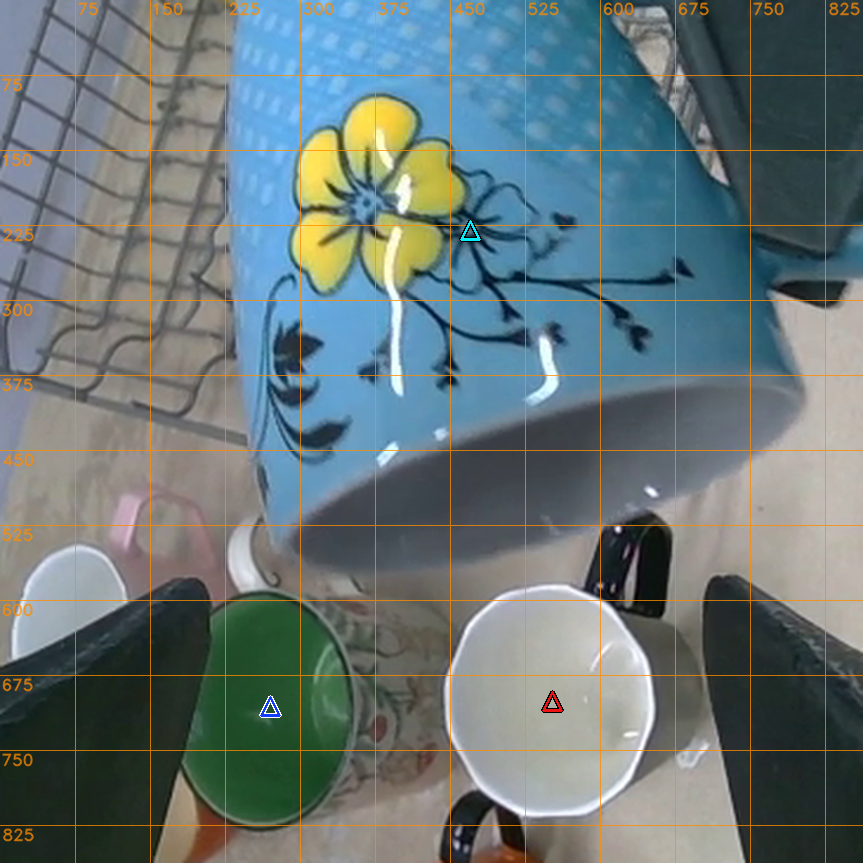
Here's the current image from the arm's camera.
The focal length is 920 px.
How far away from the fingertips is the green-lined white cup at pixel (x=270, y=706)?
13.9 in.

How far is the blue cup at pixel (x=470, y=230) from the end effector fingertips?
2.5 in.

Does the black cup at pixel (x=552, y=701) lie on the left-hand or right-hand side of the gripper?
Right.

